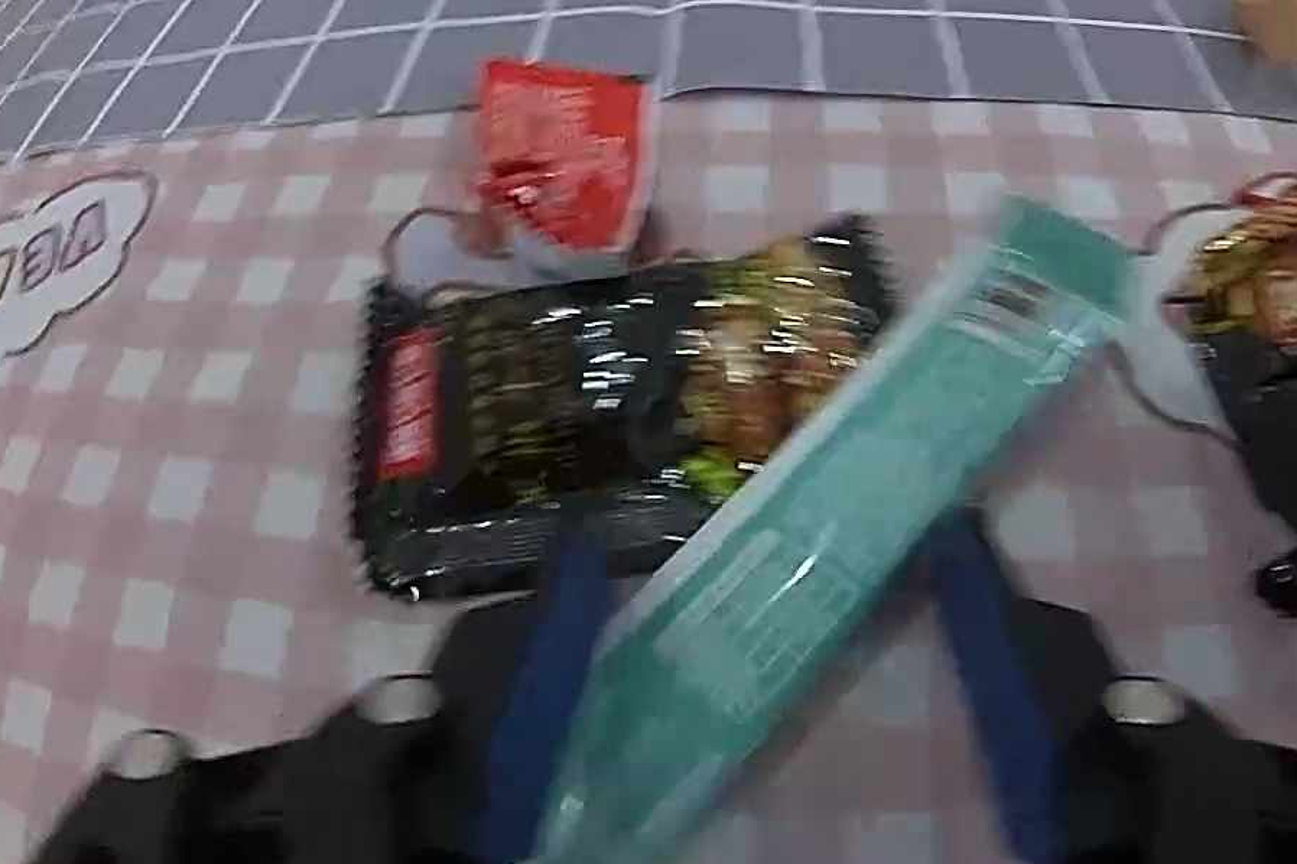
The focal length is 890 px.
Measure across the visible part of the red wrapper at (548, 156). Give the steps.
Real size ≈ 3.6 cm
Opposite edges: (471, 146), (652, 170)
Apparent size = √((652 - 471)² + (170 - 146)²) = 183 px
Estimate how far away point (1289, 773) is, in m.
0.068
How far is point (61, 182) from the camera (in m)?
0.182
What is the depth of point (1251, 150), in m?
0.188
